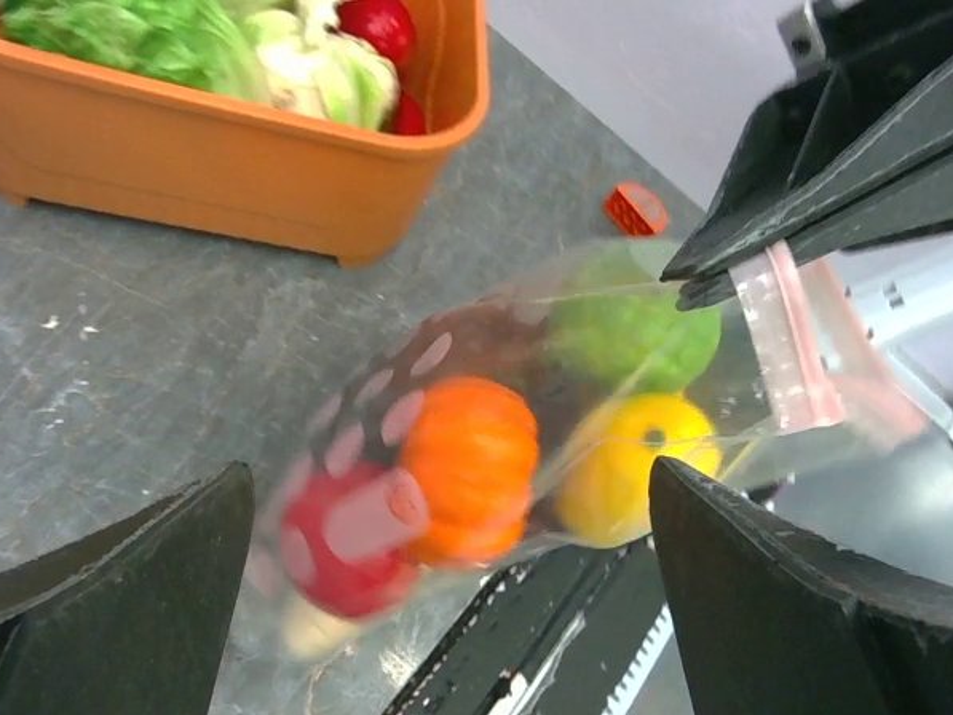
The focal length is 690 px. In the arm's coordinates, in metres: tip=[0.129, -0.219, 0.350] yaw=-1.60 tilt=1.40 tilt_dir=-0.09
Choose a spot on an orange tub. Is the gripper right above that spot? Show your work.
Orange tub: at (86, 136)
Spot straight below the gripper: (278, 666)
Offset right in the image ≈ -0.166 m
Offset up in the image ≈ 0.290 m
Image right, in the arm's axes = (cos(yaw), sin(yaw)) = (cos(-1.60), sin(-1.60)) = (-0.029, -1.000)
Image up, in the arm's axes = (-sin(yaw), cos(yaw)) = (1.000, -0.029)
Move = offset right × image right + offset up × image up = -0.166 × (-0.029, -1.000) + 0.290 × (1.000, -0.029) = (0.295, 0.158) m
New position = tip + move = (0.129, -0.219) + (0.295, 0.158) = (0.424, -0.061) m
Distance to move = √(0.295² + 0.158²) = 0.335 m
Lined up (within 0.02 m)? 0.335 ≥ 0.02, so no
